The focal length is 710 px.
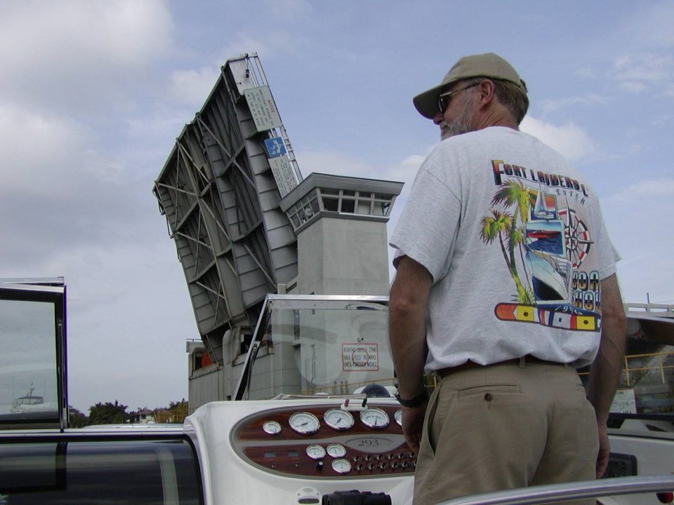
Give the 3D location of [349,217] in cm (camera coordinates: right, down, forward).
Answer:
(43, -116, 2355)

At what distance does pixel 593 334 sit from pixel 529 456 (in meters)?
0.43

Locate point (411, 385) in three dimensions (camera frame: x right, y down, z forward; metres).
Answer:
(0.19, 0.33, 1.77)

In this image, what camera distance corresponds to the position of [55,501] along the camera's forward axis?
91.7 inches

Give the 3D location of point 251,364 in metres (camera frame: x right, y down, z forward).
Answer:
(-0.48, 0.63, 3.94)

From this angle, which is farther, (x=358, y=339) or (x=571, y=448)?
(x=358, y=339)

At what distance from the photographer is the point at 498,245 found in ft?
5.68

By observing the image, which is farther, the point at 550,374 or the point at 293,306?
the point at 293,306

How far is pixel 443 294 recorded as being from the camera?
1754 mm

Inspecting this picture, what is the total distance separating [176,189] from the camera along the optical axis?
3691 centimetres

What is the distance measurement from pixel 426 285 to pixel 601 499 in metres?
1.82

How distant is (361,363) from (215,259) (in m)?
30.6

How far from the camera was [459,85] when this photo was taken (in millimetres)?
2014

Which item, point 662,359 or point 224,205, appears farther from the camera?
point 224,205

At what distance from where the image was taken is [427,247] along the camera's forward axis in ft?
5.56

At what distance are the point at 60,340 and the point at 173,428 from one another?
560 millimetres

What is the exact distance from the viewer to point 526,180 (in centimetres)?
182

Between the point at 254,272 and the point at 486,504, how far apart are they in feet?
98.5

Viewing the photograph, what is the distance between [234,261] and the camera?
30953mm

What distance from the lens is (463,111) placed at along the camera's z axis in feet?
6.66

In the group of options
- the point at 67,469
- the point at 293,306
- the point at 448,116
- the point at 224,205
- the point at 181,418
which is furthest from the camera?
the point at 224,205

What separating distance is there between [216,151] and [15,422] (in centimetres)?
2981

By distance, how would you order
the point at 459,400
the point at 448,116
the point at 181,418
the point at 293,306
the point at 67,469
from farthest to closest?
the point at 181,418, the point at 293,306, the point at 67,469, the point at 448,116, the point at 459,400
